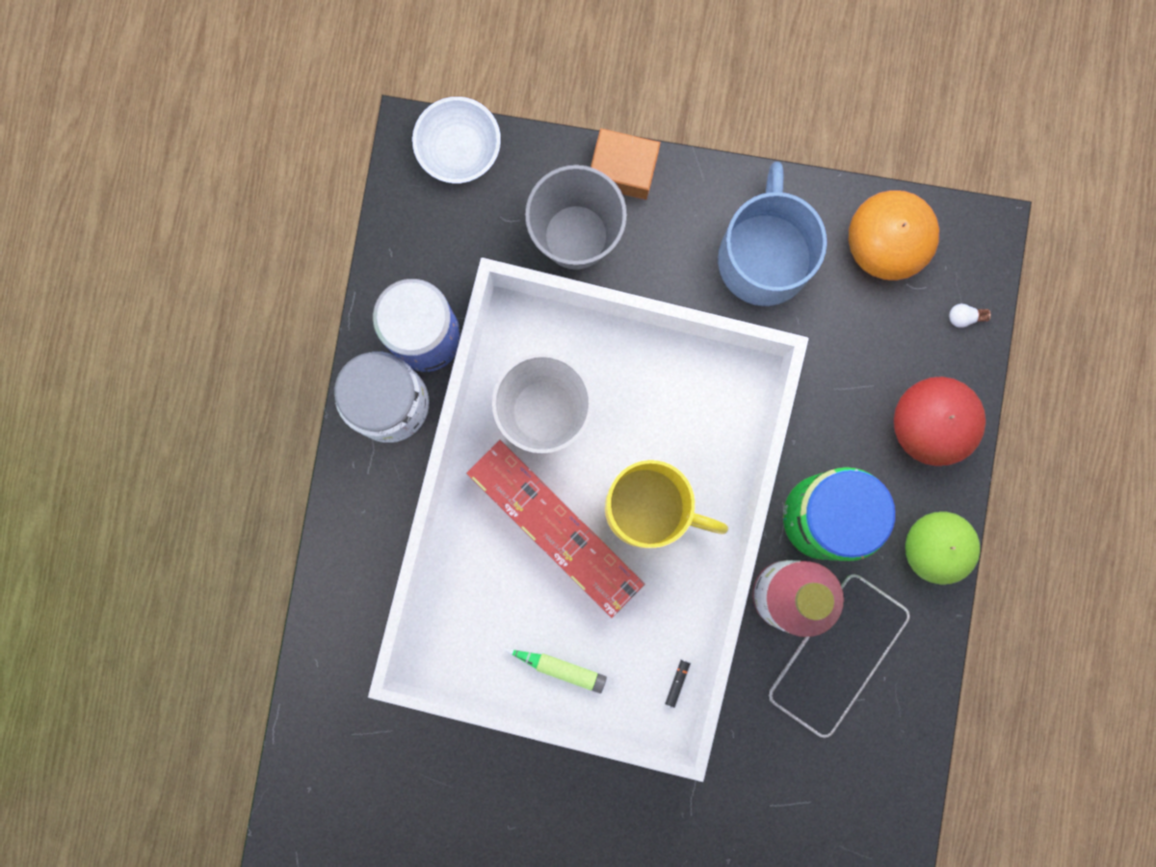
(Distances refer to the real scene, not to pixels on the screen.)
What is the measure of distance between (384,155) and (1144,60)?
1331 mm

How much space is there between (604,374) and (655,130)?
889 mm

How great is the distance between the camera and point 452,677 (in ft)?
4.268

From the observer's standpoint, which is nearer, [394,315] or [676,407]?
[394,315]

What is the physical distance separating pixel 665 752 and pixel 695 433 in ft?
0.966

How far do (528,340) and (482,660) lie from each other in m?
0.301

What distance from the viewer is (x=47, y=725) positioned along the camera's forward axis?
2.042 meters

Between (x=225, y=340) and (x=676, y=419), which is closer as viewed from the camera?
(x=676, y=419)

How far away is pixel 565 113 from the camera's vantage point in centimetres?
211.6

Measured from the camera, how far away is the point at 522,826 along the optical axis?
1.293m

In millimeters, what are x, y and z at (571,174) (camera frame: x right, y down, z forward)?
(-6, -232, 1264)

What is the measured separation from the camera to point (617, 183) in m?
1.305

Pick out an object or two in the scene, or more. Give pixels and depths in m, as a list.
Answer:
- bottle [798,597]: 1.149 m
- marker [562,669]: 1.284 m

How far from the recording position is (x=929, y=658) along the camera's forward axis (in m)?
1.305

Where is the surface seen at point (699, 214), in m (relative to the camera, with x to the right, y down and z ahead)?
(0.116, -0.208, 1.339)

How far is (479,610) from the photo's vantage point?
1.306 meters

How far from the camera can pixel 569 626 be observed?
1.305m
